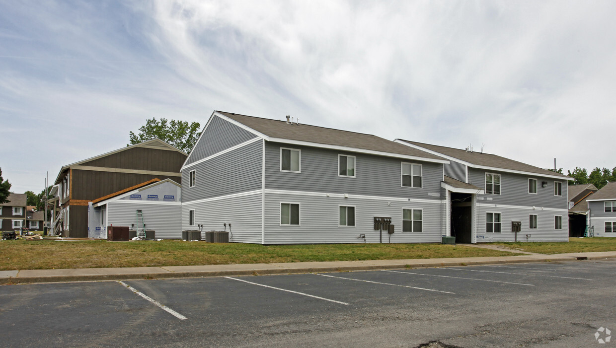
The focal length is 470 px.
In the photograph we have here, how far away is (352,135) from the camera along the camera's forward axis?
3297cm

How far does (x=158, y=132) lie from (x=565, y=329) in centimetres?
6272

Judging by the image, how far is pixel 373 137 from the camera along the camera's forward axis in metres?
35.3

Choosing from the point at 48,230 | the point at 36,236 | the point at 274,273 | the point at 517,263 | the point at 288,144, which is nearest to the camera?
the point at 274,273

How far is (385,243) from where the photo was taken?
2767 cm

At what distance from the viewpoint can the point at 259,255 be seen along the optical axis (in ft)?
58.4

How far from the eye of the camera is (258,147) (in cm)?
2541

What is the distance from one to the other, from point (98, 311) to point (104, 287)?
306cm

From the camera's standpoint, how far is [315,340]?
20.9 ft

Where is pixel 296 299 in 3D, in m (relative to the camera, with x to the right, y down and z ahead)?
(-0.23, 2.56, 9.64)

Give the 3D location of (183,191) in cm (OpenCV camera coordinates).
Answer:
(-959, 133, 3631)

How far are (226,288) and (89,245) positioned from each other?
1346cm

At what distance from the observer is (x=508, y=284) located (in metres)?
12.5

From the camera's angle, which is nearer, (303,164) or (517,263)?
(517,263)

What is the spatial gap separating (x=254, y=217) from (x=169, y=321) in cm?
1811

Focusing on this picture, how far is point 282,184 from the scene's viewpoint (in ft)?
83.3

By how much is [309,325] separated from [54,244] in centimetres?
1944

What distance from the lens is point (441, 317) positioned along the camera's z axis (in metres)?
7.97

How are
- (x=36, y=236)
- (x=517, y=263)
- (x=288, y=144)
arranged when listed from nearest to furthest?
(x=517, y=263)
(x=288, y=144)
(x=36, y=236)

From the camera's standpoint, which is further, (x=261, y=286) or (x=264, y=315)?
(x=261, y=286)

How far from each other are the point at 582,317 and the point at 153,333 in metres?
7.11

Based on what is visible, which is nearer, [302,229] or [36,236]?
[302,229]

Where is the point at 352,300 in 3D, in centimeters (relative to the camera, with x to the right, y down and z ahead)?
(91, 258, 962)
